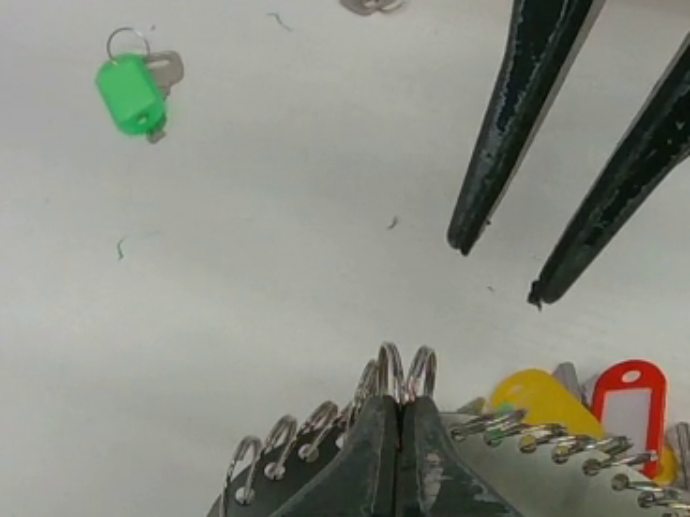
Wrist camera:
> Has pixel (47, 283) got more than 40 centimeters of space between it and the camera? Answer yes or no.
no
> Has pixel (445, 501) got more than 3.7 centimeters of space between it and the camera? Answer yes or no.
yes
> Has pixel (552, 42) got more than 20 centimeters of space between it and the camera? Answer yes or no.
no
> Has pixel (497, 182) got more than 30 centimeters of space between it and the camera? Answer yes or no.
no
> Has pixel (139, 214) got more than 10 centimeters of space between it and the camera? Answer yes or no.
yes
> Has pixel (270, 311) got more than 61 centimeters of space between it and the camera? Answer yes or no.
no
